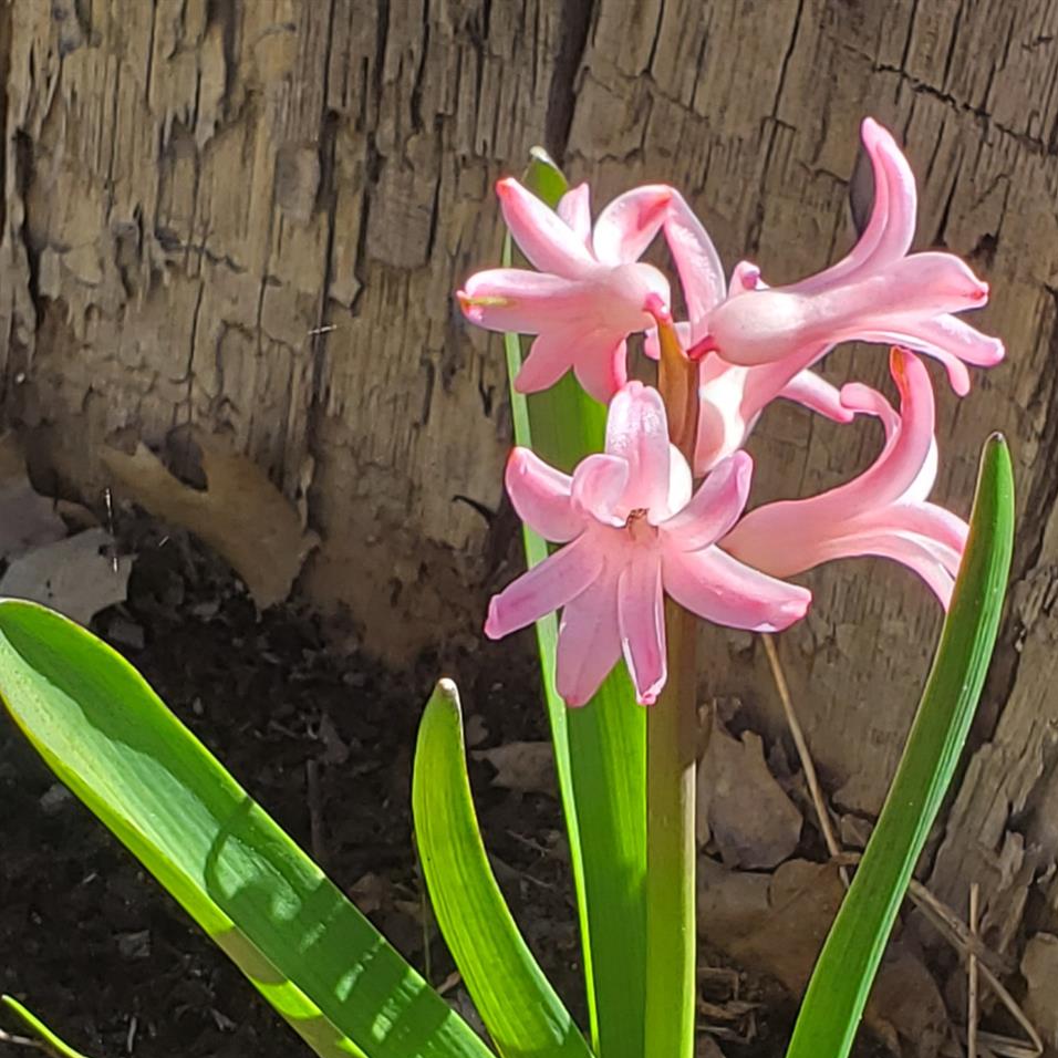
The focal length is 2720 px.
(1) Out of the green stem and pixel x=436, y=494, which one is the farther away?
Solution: pixel x=436, y=494
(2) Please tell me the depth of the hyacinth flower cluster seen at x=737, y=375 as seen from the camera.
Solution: 13.2 inches
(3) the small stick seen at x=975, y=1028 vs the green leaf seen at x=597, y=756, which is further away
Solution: the small stick
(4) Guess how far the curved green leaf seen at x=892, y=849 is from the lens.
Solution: 14.0 inches
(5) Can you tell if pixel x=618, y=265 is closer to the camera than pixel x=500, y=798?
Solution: yes
